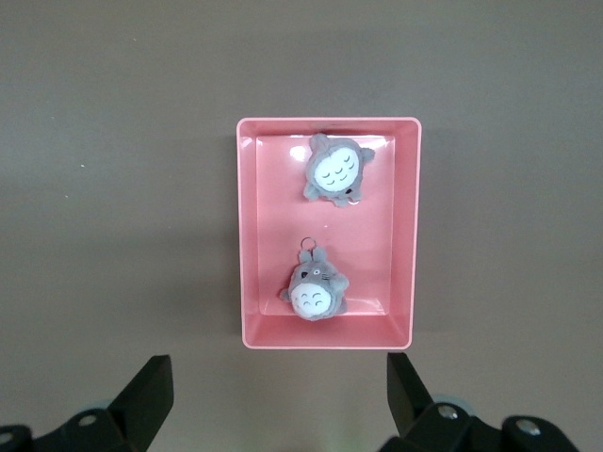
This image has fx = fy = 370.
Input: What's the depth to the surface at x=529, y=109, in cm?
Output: around 55.7 centimetres
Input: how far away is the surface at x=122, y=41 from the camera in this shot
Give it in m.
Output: around 0.555 metres
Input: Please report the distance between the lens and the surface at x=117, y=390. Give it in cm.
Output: around 64.6 centimetres
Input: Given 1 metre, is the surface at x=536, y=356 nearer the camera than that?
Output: yes
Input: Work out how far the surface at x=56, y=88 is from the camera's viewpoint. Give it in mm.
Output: around 567 millimetres
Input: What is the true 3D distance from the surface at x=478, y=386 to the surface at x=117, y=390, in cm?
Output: around 63.8 centimetres
